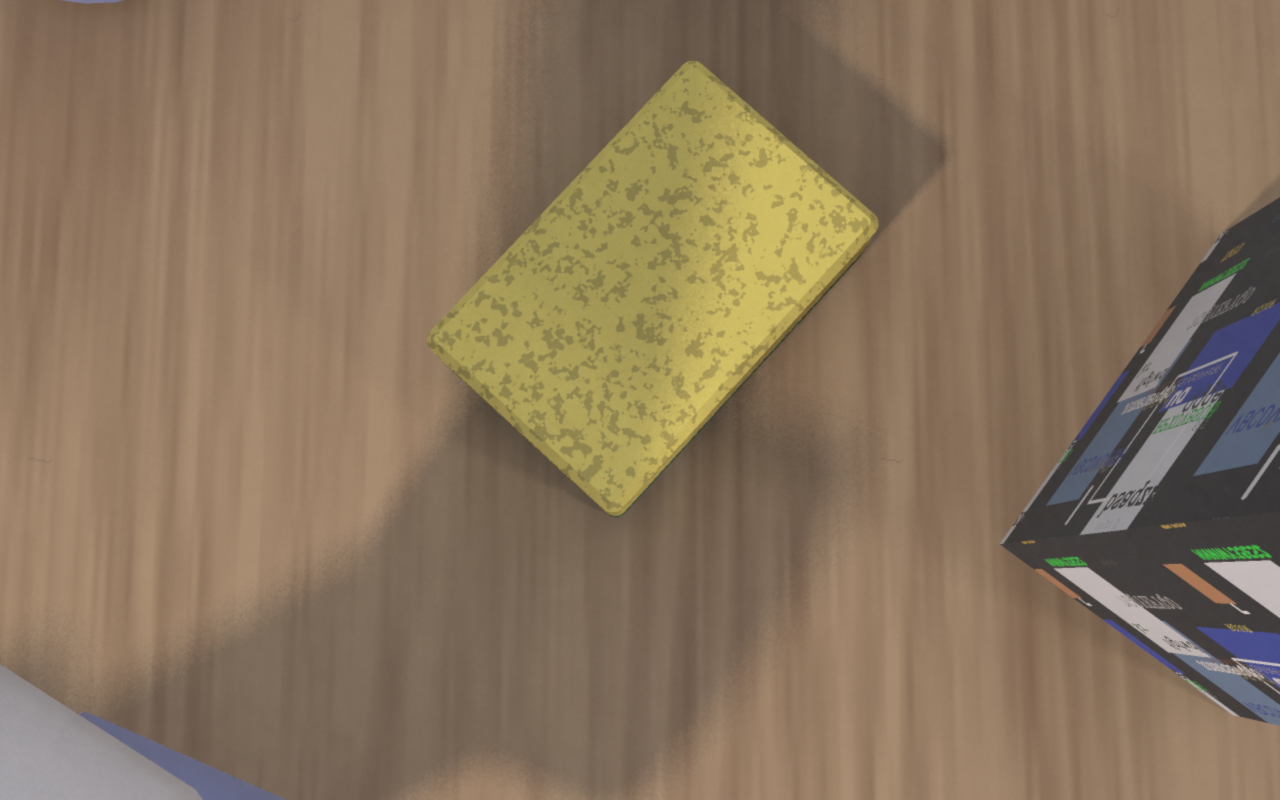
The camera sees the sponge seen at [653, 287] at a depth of 295 mm.
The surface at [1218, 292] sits 282 mm from the camera.
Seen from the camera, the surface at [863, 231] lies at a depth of 296 mm.
